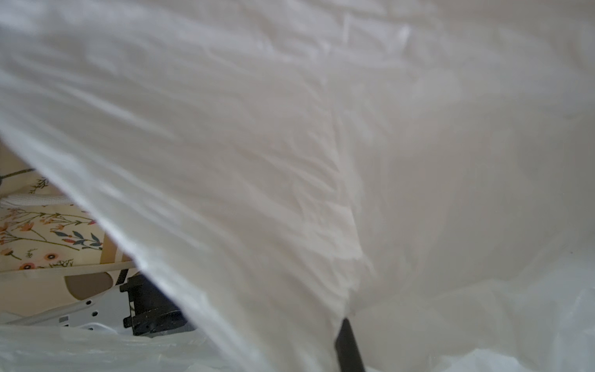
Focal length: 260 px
If I'm looking through this camera, how far away is the spot at pixel (82,259) (centimetres)? Number only.
45.3

Let me know the depth of the spot at pixel (135,296). (in centimetres) Number only.
42.7

What's the distance to the spot at pixel (75,272) from the camera position (centimetres)? Number only.
45.1

